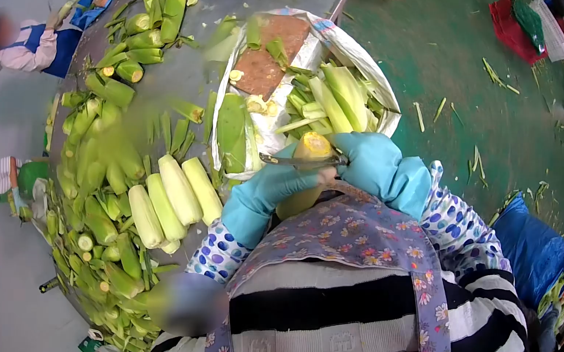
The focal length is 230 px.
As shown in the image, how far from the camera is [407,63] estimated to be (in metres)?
1.22

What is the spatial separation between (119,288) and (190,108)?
72.1 cm

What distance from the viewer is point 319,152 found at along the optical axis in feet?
1.06

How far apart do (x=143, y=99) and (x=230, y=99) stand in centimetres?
37.4

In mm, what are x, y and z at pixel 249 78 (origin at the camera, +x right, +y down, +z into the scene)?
(-75, -233, 495)

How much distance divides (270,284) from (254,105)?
420 mm

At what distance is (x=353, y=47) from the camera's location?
1.616ft

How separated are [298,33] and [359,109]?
0.806ft

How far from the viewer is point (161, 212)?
1.713 feet

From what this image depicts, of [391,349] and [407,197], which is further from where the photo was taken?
[407,197]

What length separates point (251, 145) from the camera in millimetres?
551

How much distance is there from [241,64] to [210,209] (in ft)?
1.22

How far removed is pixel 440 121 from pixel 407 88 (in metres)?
0.33

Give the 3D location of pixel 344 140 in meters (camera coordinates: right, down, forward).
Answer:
(0.091, -0.052, 0.315)

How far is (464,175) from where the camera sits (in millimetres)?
1248

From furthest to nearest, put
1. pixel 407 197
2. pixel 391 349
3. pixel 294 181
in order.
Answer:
pixel 294 181
pixel 407 197
pixel 391 349

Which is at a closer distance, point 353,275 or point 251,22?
point 353,275

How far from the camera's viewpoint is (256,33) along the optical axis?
458 millimetres

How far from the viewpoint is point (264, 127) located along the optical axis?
1.791 ft

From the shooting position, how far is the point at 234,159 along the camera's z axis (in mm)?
516

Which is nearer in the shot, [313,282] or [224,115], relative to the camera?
[313,282]

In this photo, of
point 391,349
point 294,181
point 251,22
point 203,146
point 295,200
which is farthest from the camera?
point 203,146

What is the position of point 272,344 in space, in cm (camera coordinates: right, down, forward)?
(-0.6, 13.4, 14.3)
